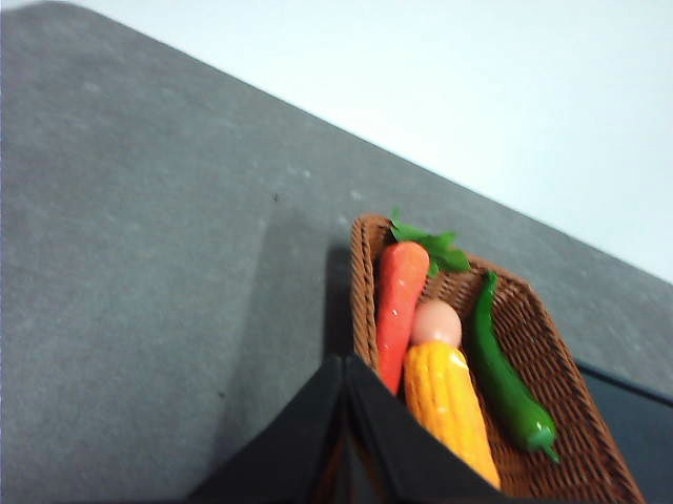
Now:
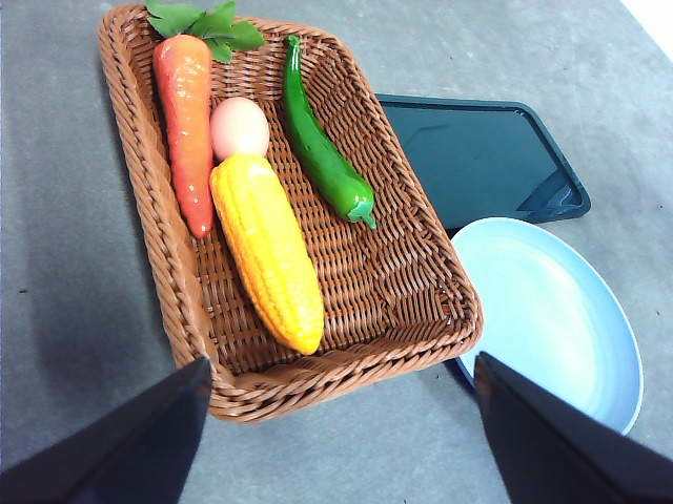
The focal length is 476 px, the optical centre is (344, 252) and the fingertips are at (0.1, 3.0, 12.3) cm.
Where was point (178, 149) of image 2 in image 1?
[386, 323]
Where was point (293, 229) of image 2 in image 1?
[481, 424]
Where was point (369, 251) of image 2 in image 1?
[540, 491]
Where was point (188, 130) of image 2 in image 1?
[398, 311]
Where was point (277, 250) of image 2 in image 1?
[465, 437]
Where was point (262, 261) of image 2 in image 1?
[448, 443]
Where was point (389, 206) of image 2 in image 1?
[572, 447]
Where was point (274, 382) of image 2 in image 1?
out of view
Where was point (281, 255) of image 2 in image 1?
[468, 444]
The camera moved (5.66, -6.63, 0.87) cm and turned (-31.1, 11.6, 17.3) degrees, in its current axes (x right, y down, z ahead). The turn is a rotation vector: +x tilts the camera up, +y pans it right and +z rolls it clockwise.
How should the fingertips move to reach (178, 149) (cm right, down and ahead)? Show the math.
Same point in image 1: (386, 323)
Lens distortion: small
Corrected for the turn = (386, 323) rotated by (31.1, -11.6, -17.3) degrees = (267, 55)
Disparity in y = 55 - 149 = -94 px
Pixels from centre = 55 - 252 = -197 px
Depth = (focal length × move down - pixels from centre × move ahead) / disparity = (476 × (-6.63) - (-197) × 0.87) / (-94) = (-3155.88 - (-171.39)) / (-94) = -2984.49 / (-94) = 31.7 cm
Right of the camera = (x - centre x) × depth / focal length = (178 - 344) × 31.7 / 476 = -11.1 cm
Down from the camera = (y - centre y) × depth / focal length = (149 - 252) × 31.7 / 476 = -6.9 cm
Offset = (right, down, depth) - fingertips = (-11.1, -6.9, 31.7) - (0.1, 3.0, 12.3) = (-11.2, -9.9, 19.4) cm
Between the fingers? no
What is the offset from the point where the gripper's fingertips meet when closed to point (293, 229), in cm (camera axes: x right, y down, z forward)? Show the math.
Same point in image 1: (481, 424)
Lens distortion: small
Corrected for the turn = (481, 424) rotated by (31.1, -11.6, -17.3) degrees = (382, 128)
Disparity in y = 128 - 229 = -101 px
Pixels from centre = 128 - 252 = -124 px
Depth = (focal length × move down - pixels from centre × move ahead) / disparity = (476 × (-6.63) - (-124) × 0.87) / (-101) = (-3155.88 - (-107.88)) / (-101) = -3048 / (-101) = 30.2 cm
Right of the camera = (x - centre x) × depth / focal length = (293 - 344) × 30.2 / 476 = -3.2 cm
Down from the camera = (y - centre y) × depth / focal length = (229 - 252) × 30.2 / 476 = -1.5 cm
Offset = (right, down, depth) - fingertips = (-3.2, -1.5, 30.2) - (0.1, 3.0, 12.3) = (-3.3, -4.5, 17.9) cm
Between the fingers? no
